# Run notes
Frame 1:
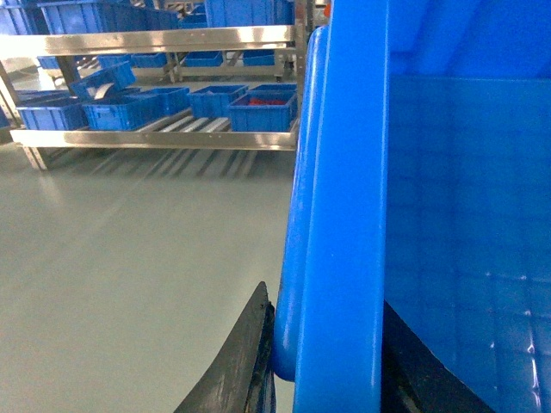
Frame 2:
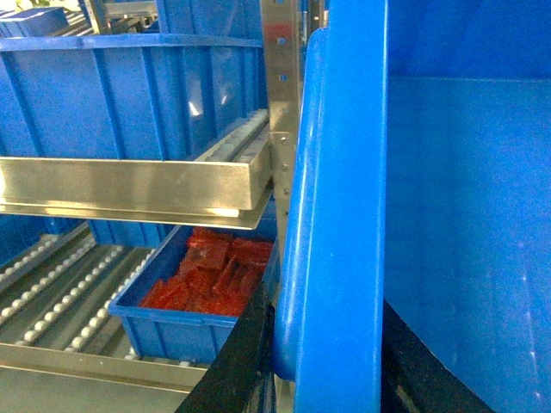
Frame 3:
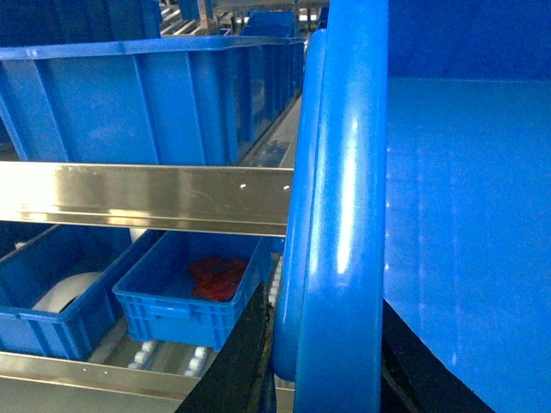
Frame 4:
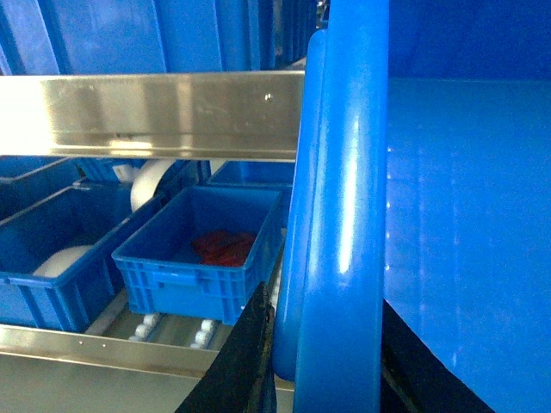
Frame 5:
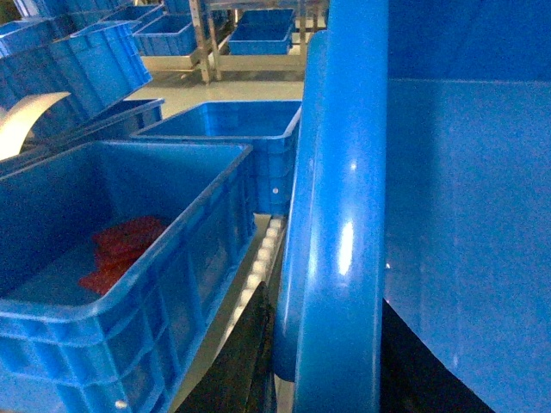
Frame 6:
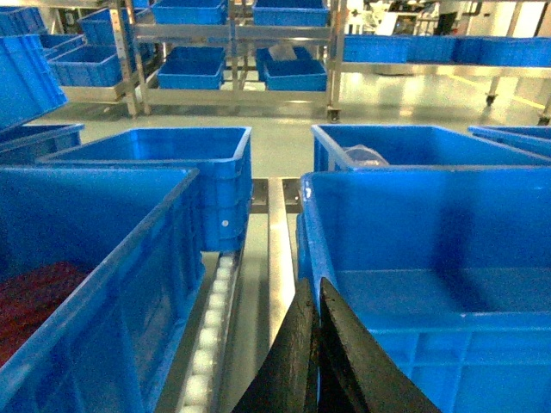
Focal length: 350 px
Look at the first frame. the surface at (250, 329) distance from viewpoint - 3 in
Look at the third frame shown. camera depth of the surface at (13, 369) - 35 in
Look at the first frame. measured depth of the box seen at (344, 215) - 3 in
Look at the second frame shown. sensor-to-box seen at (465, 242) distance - 9 in
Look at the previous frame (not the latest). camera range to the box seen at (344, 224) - 3 in
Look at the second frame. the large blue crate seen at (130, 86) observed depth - 18 in
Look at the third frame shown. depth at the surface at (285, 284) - 3 in
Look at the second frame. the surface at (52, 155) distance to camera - 20 in
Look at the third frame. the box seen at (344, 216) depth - 3 in
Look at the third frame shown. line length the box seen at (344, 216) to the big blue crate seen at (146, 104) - 16 in
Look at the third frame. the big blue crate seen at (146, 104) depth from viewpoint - 17 in
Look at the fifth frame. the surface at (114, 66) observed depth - 35 in
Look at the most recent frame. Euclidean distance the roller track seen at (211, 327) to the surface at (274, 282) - 4 in
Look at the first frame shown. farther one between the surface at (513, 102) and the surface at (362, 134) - the surface at (513, 102)
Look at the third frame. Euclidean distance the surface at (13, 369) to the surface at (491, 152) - 45 in
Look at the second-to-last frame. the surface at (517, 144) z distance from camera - 10 in
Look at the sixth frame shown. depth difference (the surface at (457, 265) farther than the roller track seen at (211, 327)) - 4 in
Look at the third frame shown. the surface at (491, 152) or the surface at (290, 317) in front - the surface at (290, 317)
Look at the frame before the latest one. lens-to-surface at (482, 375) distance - 8 in
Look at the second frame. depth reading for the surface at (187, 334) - 33 in
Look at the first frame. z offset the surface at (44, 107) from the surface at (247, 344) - 85 in
